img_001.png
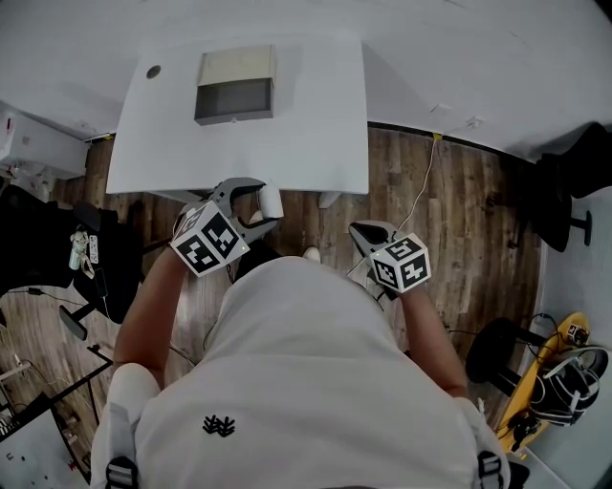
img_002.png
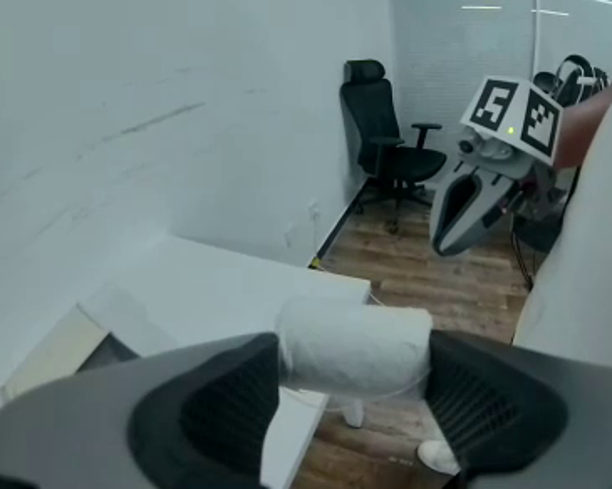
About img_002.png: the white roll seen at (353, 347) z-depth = 0.09 m
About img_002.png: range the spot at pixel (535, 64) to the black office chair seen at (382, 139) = 1.35 m
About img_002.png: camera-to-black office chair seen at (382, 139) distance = 1.35 m
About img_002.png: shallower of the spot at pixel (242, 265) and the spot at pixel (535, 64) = the spot at pixel (242, 265)
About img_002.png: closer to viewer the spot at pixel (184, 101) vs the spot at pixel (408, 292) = the spot at pixel (184, 101)
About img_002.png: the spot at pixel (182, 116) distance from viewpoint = 0.65 m
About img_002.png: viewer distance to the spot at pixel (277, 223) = 1.15 m
